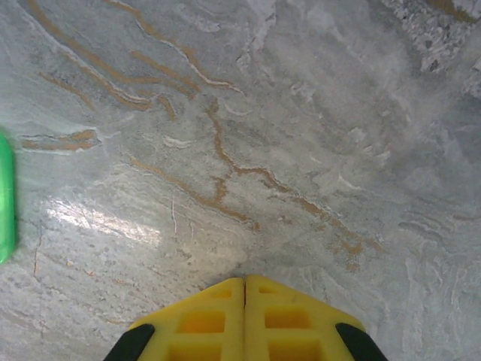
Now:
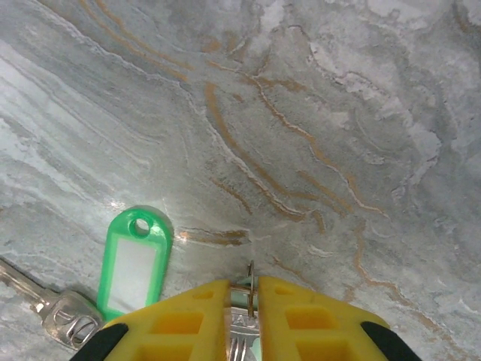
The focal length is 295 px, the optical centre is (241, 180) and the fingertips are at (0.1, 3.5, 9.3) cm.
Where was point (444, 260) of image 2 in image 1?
[312, 133]
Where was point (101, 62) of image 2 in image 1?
out of view
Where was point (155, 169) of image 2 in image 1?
out of view
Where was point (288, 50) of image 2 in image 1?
out of view
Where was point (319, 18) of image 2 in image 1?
out of view
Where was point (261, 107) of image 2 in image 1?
out of view
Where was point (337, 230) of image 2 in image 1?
[189, 114]
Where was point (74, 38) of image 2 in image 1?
out of view
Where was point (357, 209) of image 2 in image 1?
[204, 86]
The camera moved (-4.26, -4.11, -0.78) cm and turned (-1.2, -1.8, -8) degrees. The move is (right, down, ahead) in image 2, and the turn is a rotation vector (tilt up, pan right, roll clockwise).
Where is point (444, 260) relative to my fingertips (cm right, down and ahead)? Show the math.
Same point in image 1: (312, 133)
Lens distortion: small
Without the rotation = (312, 133) rotated by (1.2, 1.8, 8) degrees = (328, 137)
Disparity in y = 137 - 260 = -123 px
Pixels from centre = 137 - 180 = -43 px
Depth = (focal length * move down - pixels from centre * move ahead) / disparity = (295 * (-4.11) - (-43) * (-0.78)) / (-123) = (-1212.45 - 33.54) / (-123) = -1245.99 / (-123) = 10.1 cm
Right of the camera ~ 7.1 cm
Down from the camera ~ 2.8 cm
From the fingertips = (right, down, depth) - fingertips = (7.1, 2.8, 10.1) - (0.1, 3.5, 9.3) = (7.0, -0.7, 0.8) cm
Between the fingers? no
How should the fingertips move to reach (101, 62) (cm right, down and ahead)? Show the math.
Same point in image 1: out of view, so can't triangulate
Estimated depth ~ 8.9 cm
Right of the camera = (x - centre x) * depth / focal length = (101 - 241) * 8.9 / 295 = -4.2 cm
Down from the camera = (y - centre y) * depth / focal length = (62 - 180) * 8.9 / 295 = -3.6 cm
From the fingertips = (right, down, depth) - fingertips = (-4.2, -3.6, 8.9) - (0.1, 3.5, 9.3) = (-4.3, -7.1, -0.4) cm
Between the fingers? no
